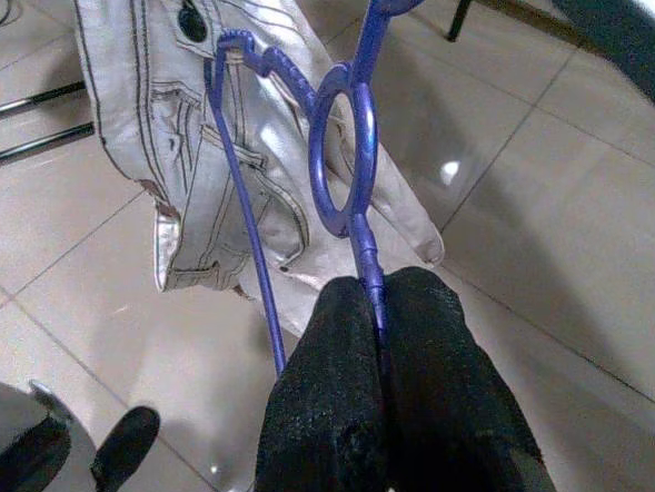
<question>How far into the scene is pixel (584, 310), counting from the camera? In cm, please. No need to be exact. Say it as you would aloud.</question>
<answer>eighty-nine centimetres</answer>
<question>how far between pixel (506, 206) and pixel (517, 121)
In cm, please. No need to be exact. Say it as you would aloud.</question>
<answer>twenty-seven centimetres</answer>
<question>how far away is pixel (506, 206) from the camera in this shot
In cm, please. No need to be exact. Say it as you would aloud.</question>
<answer>one hundred centimetres</answer>
<question>I want to know how far pixel (440, 305) is from the camera. In cm, please. No need to be exact. Say it as you would aloud.</question>
<answer>eight centimetres</answer>
<question>Tell me how far into the scene pixel (517, 121) sits, measured from the camera. In cm, please. No need to be exact. Say it as you would aloud.</question>
<answer>one hundred thirteen centimetres</answer>
<question>Give the 3D distance separating pixel (584, 310) and pixel (544, 118). In cm, please. No need to be exact. Say it as you would aloud.</question>
<answer>fifty-two centimetres</answer>
